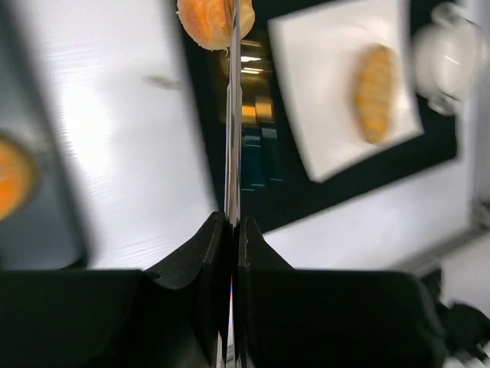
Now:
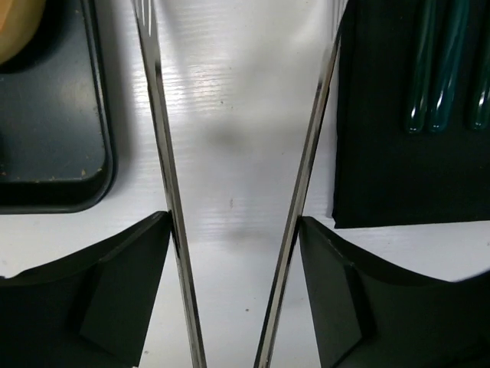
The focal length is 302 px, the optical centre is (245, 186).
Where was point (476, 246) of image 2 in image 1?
[294, 236]
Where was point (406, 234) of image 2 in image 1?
hidden
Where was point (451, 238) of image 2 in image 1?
[281, 236]
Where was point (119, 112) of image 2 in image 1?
[79, 223]
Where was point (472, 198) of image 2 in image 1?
[282, 215]
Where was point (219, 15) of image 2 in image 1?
[130, 159]
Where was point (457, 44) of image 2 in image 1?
[251, 150]
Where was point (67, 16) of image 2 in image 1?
[38, 179]
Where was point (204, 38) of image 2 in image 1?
[124, 172]
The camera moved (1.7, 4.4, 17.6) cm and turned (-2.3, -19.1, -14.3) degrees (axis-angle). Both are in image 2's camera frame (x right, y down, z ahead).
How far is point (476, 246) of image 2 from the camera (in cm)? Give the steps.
In image 1: (294, 236)
Lens distortion: small
Without the rotation = (294, 236) rotated by (2.3, 19.1, 14.3) degrees = (391, 254)
Disparity in x = 391 − 476 = -85 px
Pixels from centre = 391 − 245 = 146 px
Depth = (focal length × move right − pixels from centre × move ahead) / disparity = (302 × 1.7 − 146 × 17.6) / (-85) = (513.4 − 2569.6) / (-85) = -2056.2 / (-85) = 24.2 cm
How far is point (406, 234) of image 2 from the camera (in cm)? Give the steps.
In image 1: hidden, so can't triangulate
Depth ≈ 23.5 cm
